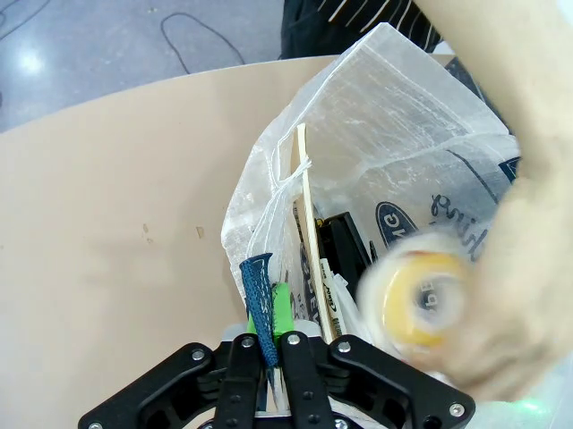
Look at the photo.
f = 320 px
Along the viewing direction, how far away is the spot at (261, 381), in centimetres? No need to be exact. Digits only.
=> 9
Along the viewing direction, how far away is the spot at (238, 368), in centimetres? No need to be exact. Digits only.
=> 10
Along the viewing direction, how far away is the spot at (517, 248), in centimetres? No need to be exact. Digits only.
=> 12
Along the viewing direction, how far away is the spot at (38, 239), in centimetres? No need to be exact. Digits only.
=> 29
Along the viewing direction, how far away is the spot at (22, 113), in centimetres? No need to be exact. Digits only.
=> 106
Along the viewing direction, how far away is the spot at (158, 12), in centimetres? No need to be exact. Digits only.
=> 126
